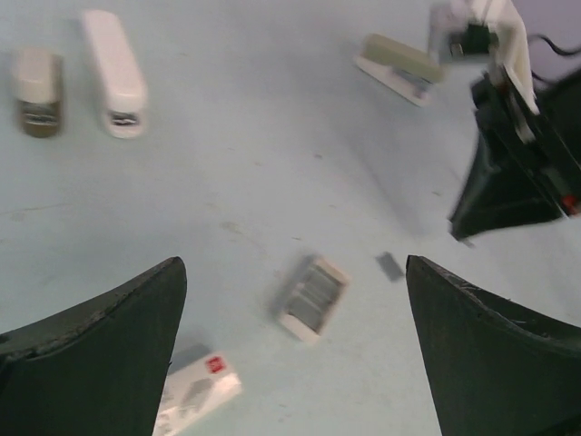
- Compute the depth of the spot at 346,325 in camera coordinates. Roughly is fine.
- Around 299 millimetres.
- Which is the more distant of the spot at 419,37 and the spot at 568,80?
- The spot at 419,37 is the farther one.
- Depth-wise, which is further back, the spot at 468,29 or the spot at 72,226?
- I think the spot at 72,226.
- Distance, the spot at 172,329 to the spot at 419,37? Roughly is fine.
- Estimated: 597 millimetres.
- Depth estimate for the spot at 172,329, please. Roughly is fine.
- It's about 133 millimetres away.
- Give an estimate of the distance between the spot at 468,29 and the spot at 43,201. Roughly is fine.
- Straight line: 279 millimetres.
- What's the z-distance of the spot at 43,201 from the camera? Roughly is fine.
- Looks like 261 millimetres.
